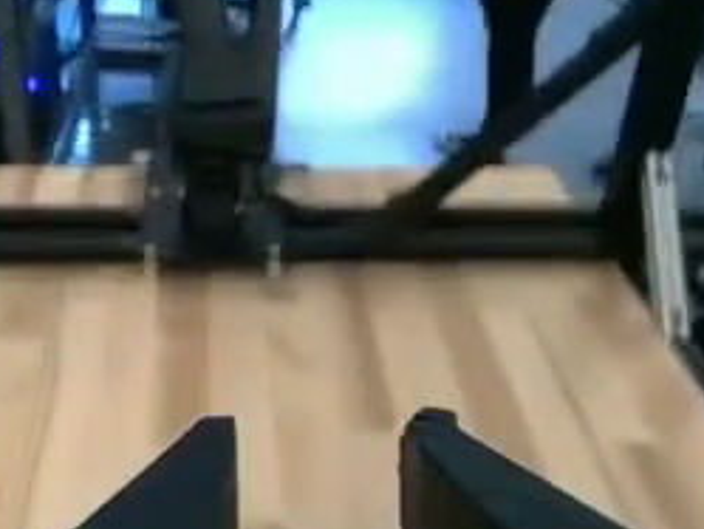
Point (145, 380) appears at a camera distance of 66.4 centimeters.
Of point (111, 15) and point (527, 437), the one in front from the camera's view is point (527, 437).
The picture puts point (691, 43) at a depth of 76.5 centimeters.
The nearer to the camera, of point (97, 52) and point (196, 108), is point (196, 108).
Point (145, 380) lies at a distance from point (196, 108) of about 21.9 centimeters.
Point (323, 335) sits 73.3 centimeters from the camera.
